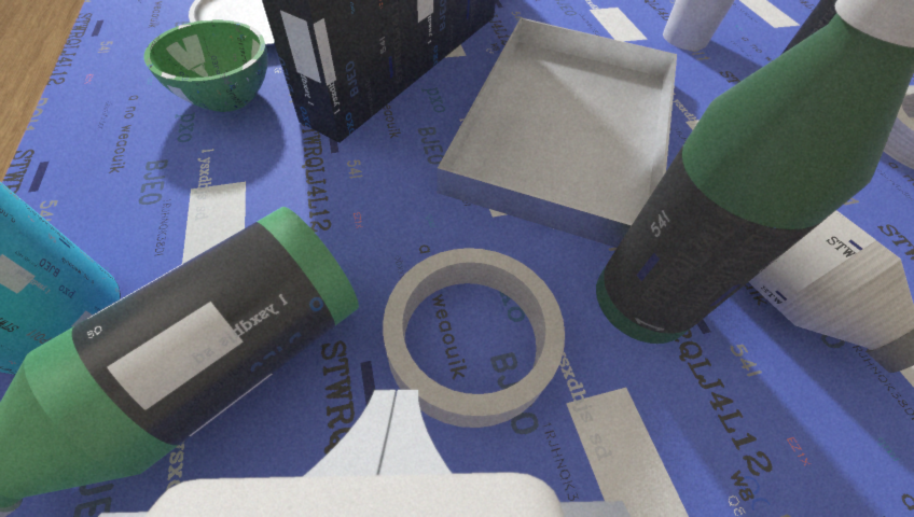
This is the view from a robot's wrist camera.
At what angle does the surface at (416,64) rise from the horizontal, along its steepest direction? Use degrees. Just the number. 90
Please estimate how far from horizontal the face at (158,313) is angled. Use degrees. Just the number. 4
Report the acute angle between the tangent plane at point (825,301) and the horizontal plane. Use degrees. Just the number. 70
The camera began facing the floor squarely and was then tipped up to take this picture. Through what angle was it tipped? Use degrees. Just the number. 34
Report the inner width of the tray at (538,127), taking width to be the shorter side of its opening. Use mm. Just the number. 146
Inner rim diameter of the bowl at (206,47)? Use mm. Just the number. 77
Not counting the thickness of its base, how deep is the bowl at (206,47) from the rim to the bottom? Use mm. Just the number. 38
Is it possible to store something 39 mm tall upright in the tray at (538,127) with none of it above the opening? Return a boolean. False
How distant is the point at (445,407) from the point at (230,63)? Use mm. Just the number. 342
